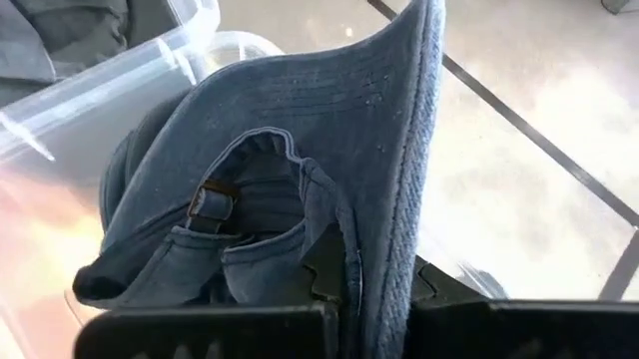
Between the brim near (384, 250) and the spot at pixel (479, 108), the nearer to the camera turns out to be the brim near (384, 250).
The spot at pixel (282, 227) is at a depth of 13.5 cm.
The depth at the spot at pixel (13, 273) is 26.3 cm.
